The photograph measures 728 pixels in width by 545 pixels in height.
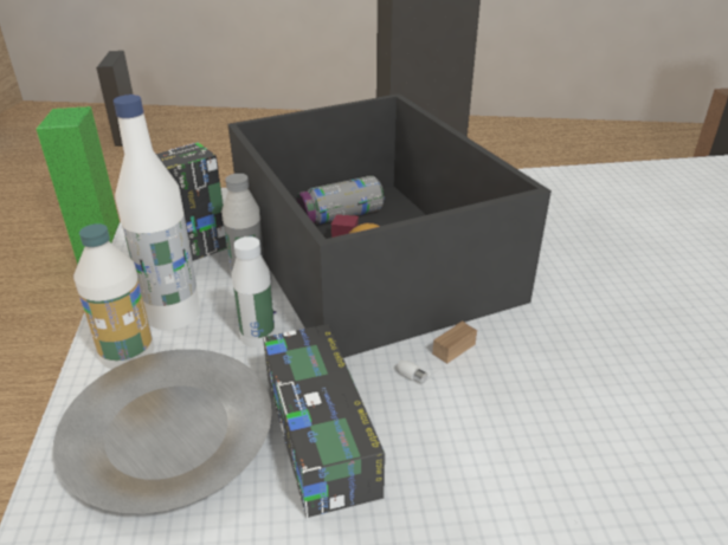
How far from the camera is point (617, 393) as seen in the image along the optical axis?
2.427ft

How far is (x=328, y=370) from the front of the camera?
668mm

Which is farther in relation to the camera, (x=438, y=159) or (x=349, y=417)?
(x=438, y=159)

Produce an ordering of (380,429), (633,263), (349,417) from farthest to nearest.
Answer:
1. (633,263)
2. (380,429)
3. (349,417)

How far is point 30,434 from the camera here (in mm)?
1666

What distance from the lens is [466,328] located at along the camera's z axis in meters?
0.80

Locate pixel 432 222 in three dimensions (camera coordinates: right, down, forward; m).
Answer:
(0.078, -0.057, 0.730)

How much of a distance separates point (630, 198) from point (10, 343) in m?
1.85

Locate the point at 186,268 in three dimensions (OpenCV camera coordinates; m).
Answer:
(-0.228, -0.005, 0.800)

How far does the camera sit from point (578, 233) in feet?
3.38

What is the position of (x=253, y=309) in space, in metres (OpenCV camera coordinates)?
(-0.134, 0.045, 0.765)

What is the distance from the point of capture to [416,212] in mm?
1084

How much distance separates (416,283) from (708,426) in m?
0.34

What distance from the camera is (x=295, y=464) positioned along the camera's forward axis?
1.986ft

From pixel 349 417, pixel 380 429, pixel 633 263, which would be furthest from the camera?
pixel 633 263

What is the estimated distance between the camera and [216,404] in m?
0.71

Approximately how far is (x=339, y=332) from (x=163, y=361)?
21.6cm

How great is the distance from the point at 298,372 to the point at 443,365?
197 millimetres

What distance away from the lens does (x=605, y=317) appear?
0.85 metres

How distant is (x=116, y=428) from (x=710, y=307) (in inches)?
30.02

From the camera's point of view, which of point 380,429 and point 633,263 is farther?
point 633,263

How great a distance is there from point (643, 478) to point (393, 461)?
0.24 metres
